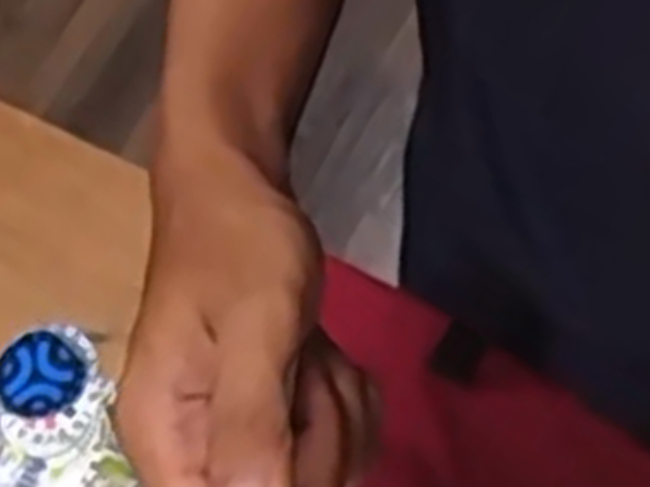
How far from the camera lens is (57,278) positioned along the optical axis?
810mm

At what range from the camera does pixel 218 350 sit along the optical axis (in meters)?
0.371

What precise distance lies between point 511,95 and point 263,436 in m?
0.167

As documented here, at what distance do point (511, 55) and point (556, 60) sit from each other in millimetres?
27

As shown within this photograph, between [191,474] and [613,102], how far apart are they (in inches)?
6.59

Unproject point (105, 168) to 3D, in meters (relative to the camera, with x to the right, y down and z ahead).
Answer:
(-0.129, -0.043, 0.828)

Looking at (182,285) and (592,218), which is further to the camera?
(592,218)

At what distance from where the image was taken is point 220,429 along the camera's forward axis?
35.5cm

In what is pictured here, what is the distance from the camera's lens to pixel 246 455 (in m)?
0.353

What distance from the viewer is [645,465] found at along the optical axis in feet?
2.445

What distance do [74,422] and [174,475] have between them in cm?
42.1

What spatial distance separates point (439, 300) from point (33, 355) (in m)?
0.249

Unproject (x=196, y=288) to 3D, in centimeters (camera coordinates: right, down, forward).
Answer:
(-3.5, 1.3, 38.1)

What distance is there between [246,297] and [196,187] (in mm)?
45

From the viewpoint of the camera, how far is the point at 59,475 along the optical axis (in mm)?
767

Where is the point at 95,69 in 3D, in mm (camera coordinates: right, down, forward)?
(-280, -212, 1736)

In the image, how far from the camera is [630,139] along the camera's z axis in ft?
1.374

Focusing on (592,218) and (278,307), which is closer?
(278,307)

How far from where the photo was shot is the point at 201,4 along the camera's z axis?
0.441 m

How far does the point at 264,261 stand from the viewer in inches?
14.92
